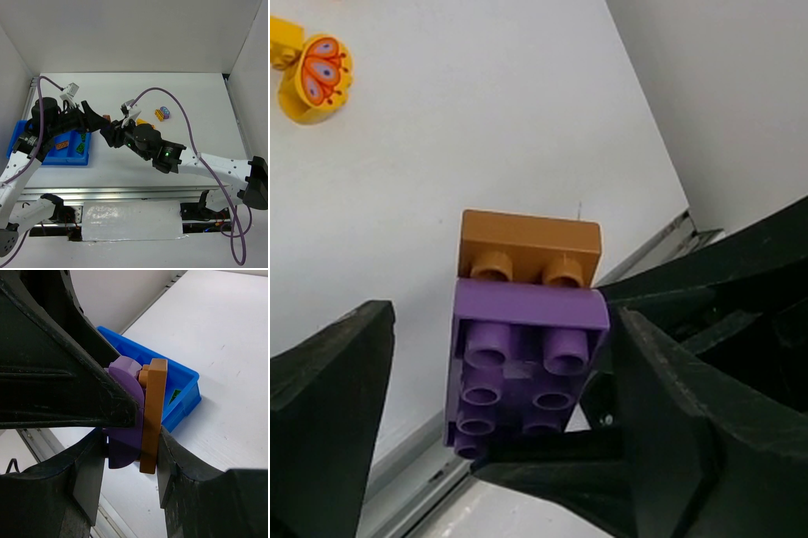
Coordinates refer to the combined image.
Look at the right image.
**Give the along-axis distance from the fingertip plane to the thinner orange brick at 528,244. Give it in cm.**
0.6

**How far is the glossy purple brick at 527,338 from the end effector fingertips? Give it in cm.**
1.8

